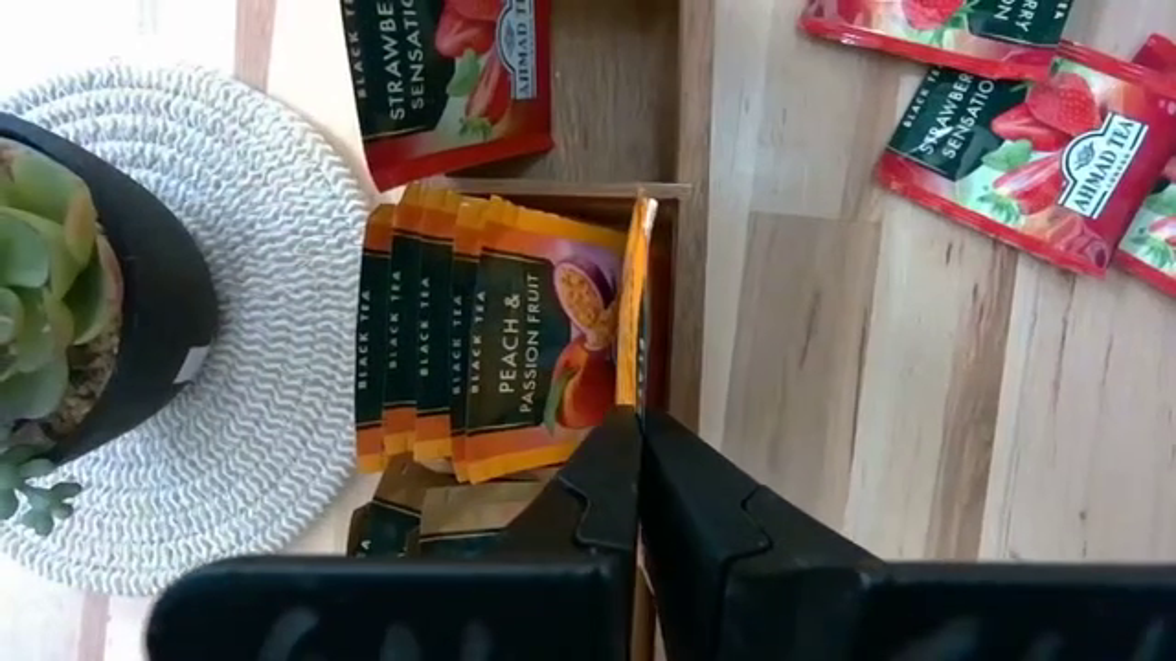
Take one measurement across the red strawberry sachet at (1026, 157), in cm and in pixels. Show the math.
Physical size ≈ 6.5 cm
Opposite edges: (992, 236), (1076, 46)
Apparent size = sqrt((1076 - 992)^2 + (236 - 46)^2) = 208 px
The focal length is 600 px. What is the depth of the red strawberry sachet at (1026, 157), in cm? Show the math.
Distance from the camera = focal length * physical size / apparent size = 600 * 6.5 / 208 = 18.8 cm
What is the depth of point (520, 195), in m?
0.16
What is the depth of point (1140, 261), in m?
0.18
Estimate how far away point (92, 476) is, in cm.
21.7
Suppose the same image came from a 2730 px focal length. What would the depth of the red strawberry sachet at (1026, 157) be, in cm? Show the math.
Distance from the camera = focal length * physical size / apparent size = 2730 * 6.5 / 208 = 85.3 cm
